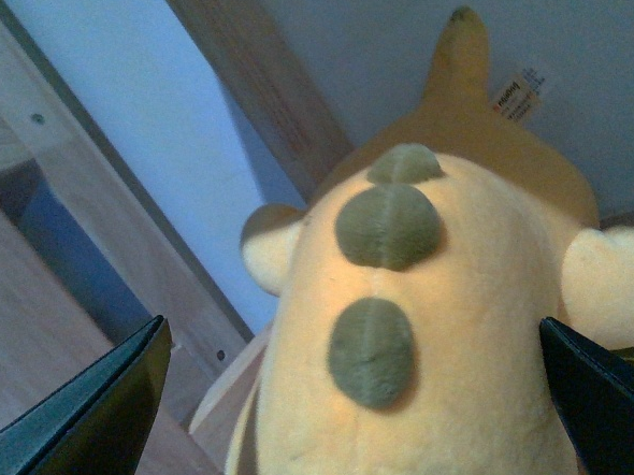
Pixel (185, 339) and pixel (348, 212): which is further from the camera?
pixel (185, 339)
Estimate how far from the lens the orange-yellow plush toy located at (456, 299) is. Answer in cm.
8.2
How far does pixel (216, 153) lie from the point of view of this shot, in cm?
43.1
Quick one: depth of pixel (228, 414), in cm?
19.9
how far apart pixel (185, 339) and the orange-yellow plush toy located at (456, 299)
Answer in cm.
44.7
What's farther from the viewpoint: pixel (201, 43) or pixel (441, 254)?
pixel (201, 43)
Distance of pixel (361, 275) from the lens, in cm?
8.2
